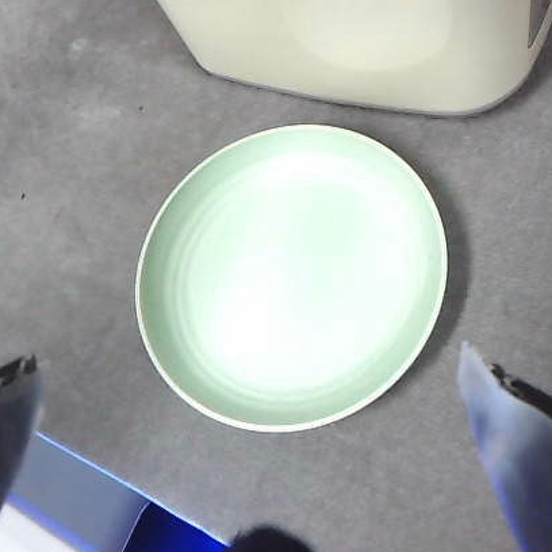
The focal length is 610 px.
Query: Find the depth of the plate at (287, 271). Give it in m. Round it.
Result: About 0.40m.
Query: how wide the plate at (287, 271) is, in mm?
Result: About 198mm.
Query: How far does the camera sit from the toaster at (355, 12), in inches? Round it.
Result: About 13in.
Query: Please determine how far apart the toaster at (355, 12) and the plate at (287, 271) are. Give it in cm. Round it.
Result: About 16cm.
